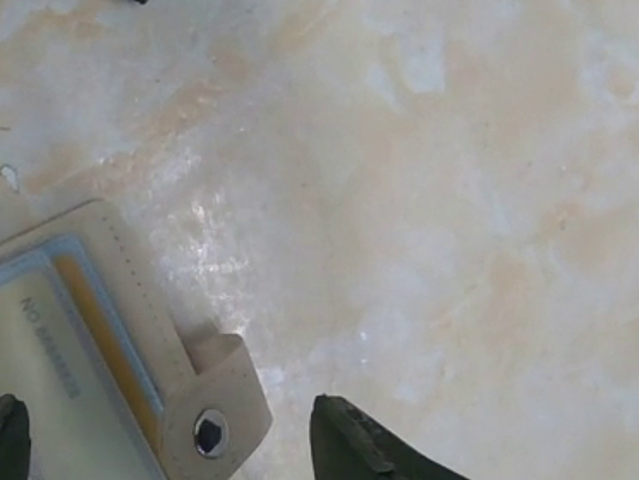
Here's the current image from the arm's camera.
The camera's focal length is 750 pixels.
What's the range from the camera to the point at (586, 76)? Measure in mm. It's roughly 217 mm from the lens.
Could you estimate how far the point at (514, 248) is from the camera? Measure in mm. It's about 213 mm away.
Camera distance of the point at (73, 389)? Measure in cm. 16.8 cm, roughly.
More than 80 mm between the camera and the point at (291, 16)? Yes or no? Yes.
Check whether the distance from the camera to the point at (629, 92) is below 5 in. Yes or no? No.
